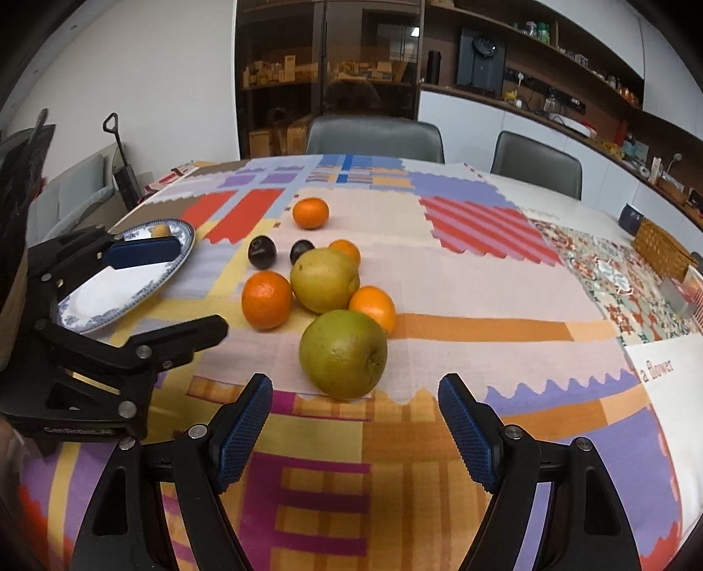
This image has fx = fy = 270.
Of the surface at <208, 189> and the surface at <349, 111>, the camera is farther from the surface at <349, 111>.
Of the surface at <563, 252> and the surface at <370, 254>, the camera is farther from the surface at <563, 252>.
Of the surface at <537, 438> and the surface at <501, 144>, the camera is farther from the surface at <501, 144>.
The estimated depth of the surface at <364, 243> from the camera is 28.0 cm.
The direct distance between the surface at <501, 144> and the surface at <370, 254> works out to 78.8 cm.
